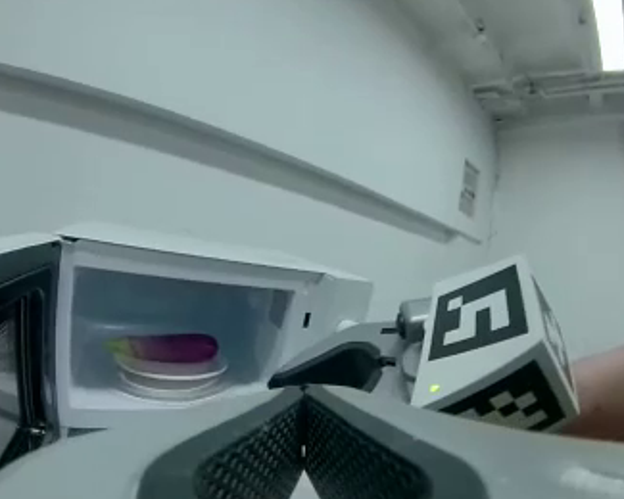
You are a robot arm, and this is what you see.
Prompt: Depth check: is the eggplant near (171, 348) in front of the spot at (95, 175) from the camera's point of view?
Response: yes

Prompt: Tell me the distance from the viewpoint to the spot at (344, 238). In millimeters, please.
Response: approximately 2028 mm

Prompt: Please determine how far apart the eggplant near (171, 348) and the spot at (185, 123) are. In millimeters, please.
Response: approximately 1163 mm

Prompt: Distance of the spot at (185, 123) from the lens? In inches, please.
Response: approximately 48.6 in

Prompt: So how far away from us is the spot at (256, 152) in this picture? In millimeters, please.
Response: approximately 1533 mm

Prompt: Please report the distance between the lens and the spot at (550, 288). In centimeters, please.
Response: approximately 261.8 cm

